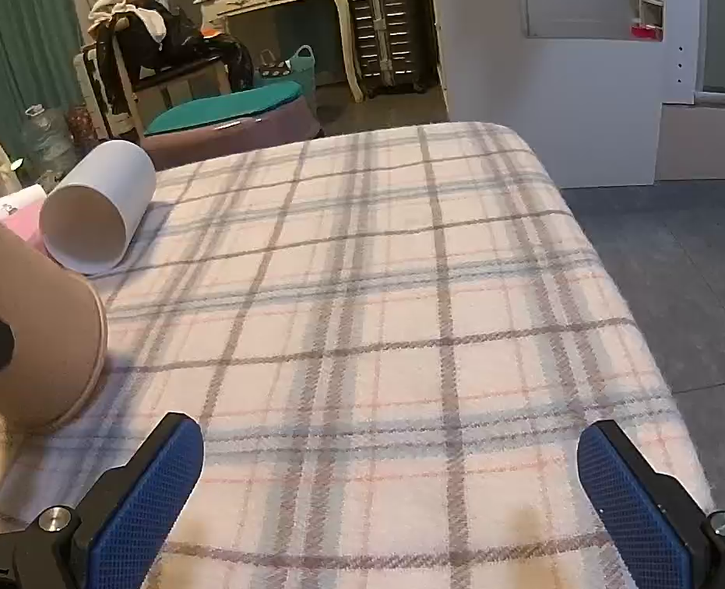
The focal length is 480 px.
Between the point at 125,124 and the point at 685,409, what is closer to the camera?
the point at 685,409

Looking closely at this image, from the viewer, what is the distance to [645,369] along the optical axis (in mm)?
162

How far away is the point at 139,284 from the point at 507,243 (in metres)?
0.222

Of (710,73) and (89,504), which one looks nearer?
(89,504)

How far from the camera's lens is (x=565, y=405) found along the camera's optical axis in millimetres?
160

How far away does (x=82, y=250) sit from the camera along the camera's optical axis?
301mm

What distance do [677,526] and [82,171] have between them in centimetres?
36.2

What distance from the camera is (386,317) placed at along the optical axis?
8.53 inches

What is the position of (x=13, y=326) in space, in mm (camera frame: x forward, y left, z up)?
(160, 145, -14)

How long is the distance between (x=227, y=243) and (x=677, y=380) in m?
0.797

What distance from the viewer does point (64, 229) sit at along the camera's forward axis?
0.286 metres

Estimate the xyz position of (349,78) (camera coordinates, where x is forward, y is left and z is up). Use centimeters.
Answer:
(219.4, 7.6, 106.1)

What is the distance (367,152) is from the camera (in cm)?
37.2

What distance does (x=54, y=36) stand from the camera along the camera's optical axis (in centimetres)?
249.4

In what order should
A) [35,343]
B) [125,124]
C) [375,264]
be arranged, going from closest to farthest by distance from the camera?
[35,343], [375,264], [125,124]

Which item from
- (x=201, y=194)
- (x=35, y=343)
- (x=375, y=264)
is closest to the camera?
(x=35, y=343)

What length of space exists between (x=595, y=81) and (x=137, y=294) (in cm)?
120.9

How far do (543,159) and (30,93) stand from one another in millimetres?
3579

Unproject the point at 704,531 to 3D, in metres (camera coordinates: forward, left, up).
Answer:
(0.058, -0.057, -0.041)

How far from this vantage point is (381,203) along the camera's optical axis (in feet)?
0.993

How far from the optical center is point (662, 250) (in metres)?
0.999

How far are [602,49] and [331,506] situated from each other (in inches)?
49.59

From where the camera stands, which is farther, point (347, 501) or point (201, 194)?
point (201, 194)
